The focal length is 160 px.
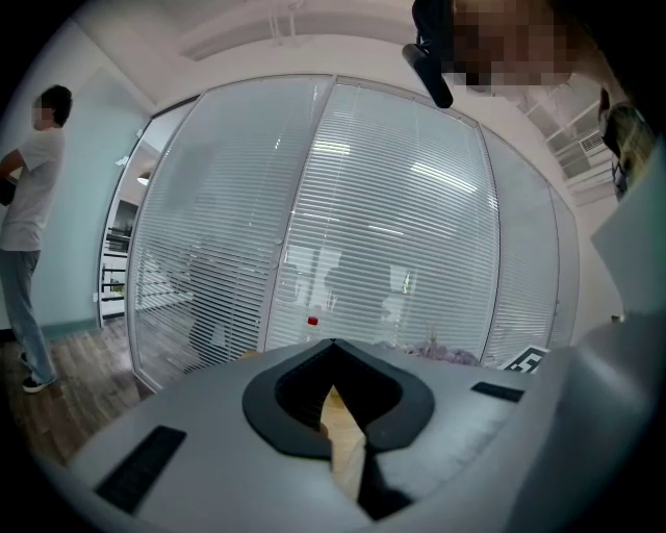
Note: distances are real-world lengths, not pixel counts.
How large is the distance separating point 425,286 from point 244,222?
79.1 centimetres

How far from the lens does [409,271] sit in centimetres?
58.7

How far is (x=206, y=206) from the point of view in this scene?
0.595 m

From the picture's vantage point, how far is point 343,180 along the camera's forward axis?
23.80 inches

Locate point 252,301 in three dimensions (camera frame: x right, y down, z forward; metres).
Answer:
(-0.313, 0.146, 0.574)

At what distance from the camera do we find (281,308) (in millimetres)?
578

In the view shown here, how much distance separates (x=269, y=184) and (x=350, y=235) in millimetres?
407

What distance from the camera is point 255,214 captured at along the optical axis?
1.942ft

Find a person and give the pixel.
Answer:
(27, 208)

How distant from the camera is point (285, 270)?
0.586 m

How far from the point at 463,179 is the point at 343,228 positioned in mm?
700

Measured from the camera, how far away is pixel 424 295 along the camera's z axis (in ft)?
1.909

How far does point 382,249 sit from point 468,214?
501 mm

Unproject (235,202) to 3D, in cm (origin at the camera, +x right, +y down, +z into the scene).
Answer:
(-41.6, -27.0, 59.5)

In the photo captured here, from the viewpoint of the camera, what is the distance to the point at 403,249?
591 mm
